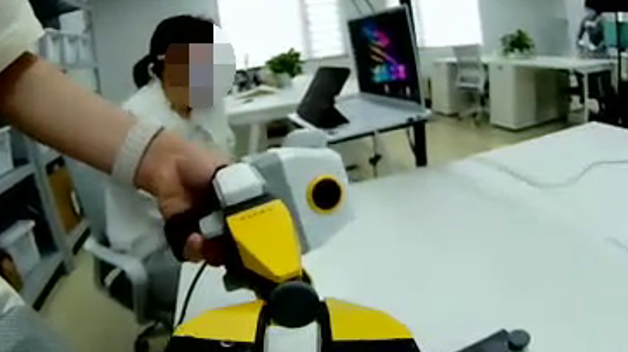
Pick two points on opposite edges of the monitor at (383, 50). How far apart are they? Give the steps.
Real size ≈ 22.1 cm
Edges: (377, 14), (393, 98)
Size in pixels = √((393 − 377)² + (98 − 14)²) = 86 px
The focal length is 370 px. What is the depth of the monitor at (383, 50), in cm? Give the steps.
Depth = focal length × real size / size in pixels = 370 × 22.1 / 86 = 95.1 cm
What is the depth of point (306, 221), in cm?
25.2
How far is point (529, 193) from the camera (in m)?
0.546
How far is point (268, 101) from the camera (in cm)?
241.8
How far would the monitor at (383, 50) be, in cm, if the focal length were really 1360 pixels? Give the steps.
Depth = focal length × real size / size in pixels = 1360 × 22.1 / 86 = 349.5 cm
